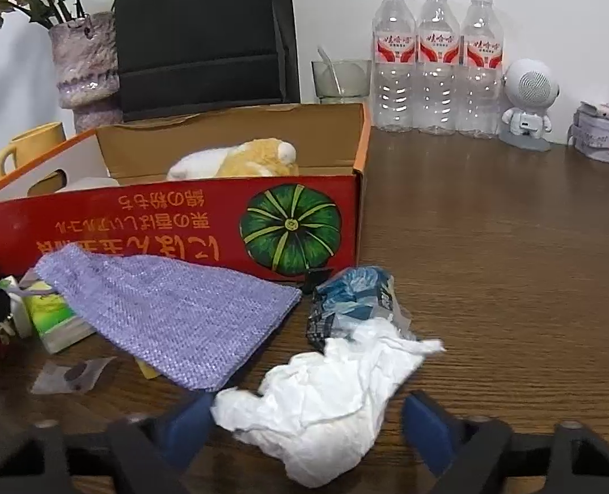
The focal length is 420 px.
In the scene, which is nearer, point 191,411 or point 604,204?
point 191,411

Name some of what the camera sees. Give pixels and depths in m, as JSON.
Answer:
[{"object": "purple woven pouch", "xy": [178, 314], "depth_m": 0.204}, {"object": "crumpled white tissue", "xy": [332, 411], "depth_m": 0.141}, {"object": "blue wrapper", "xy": [354, 300], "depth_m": 0.208}]

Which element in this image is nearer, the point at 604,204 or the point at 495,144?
the point at 604,204

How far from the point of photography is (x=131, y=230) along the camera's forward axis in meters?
0.258

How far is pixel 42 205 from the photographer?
25.7 cm

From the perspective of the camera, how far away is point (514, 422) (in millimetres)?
157

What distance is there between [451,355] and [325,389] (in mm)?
84

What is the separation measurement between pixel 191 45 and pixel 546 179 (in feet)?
1.602

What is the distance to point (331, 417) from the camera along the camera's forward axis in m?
0.139

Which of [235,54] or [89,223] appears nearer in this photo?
[89,223]

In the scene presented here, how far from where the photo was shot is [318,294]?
235 millimetres

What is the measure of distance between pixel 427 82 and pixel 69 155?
0.477 meters

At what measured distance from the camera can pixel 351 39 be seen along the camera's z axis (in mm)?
593

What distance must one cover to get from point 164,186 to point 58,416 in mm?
141

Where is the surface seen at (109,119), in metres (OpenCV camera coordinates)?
(-0.319, -0.217, 0.624)

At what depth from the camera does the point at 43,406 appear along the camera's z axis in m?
0.177

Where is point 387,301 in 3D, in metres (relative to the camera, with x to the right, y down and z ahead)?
(0.041, 0.027, 0.207)

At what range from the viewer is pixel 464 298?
0.240 metres
